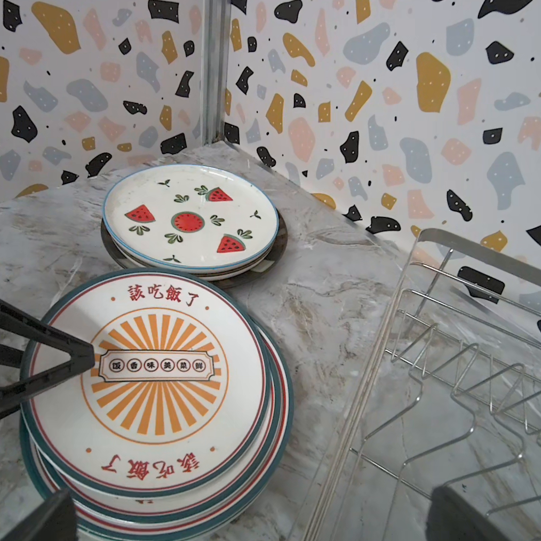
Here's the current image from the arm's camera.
For alignment with the dish rack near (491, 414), the direction of travel is right.
To be in line with the plate near (188, 219), the fingertips should slide 7.4 cm to the left.
The scene depth at the plate near (188, 219) is 43.6 cm.
Along the gripper's pointing direction, the dish rack lies ahead of the fingertips by 19.7 cm.
